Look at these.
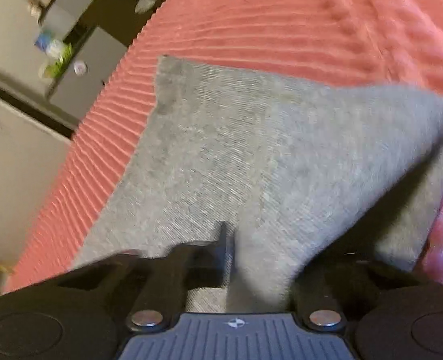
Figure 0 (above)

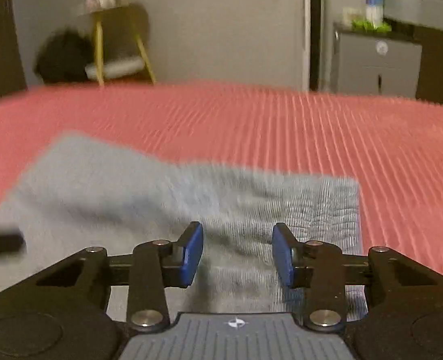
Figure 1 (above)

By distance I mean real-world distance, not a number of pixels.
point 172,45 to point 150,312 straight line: 1992 mm
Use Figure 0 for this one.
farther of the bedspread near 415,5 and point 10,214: point 10,214
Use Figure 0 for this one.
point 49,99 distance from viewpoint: 1155 mm
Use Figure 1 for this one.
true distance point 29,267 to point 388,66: 1424 mm
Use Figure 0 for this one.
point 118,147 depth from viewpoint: 345 mm
